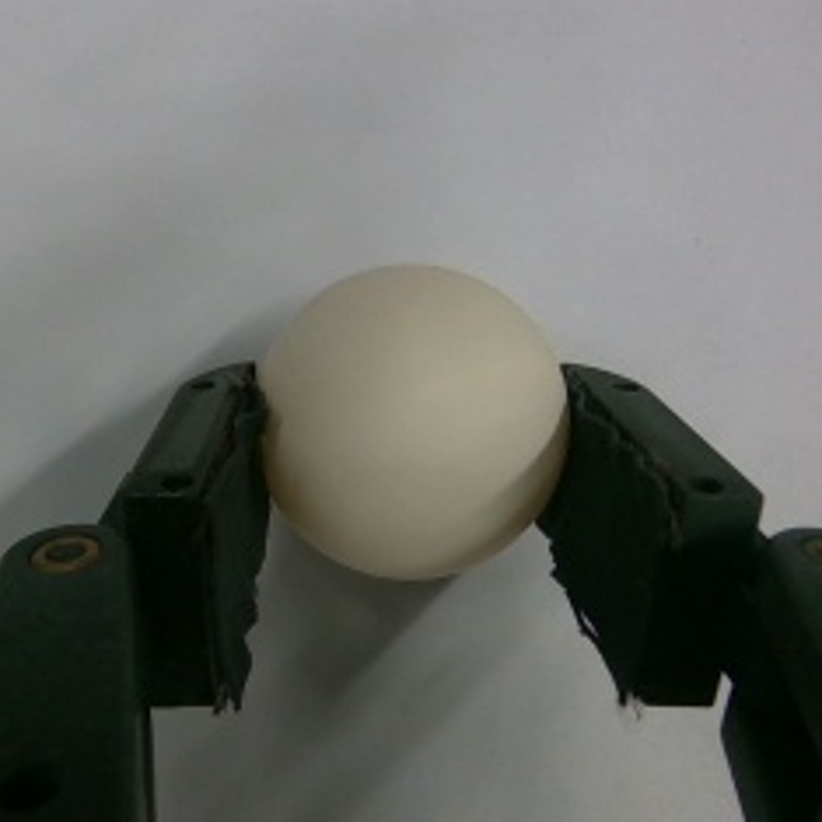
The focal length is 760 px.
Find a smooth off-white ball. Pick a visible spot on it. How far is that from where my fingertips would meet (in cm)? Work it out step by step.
Where the fingertips would meet: pixel (400, 453), depth ~ 11.4 cm
Smooth off-white ball: pixel (411, 376), depth ~ 7.6 cm
Forward = object depth - fingertip depth = 7.6 - 11.4 = -3.8 cm
Right of the fingertips ~ -0.2 cm
Down from the fingertips ~ -1.0 cm
Straight-line distance = sqrt(forward**2 + right**2 + down**2) = sqrt((-3.8)**2 + (-0.2)**2 + (-1.0)**2) = 3.9 cm
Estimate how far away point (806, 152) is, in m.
0.143
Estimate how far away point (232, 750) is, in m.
0.111
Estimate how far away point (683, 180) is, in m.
0.140
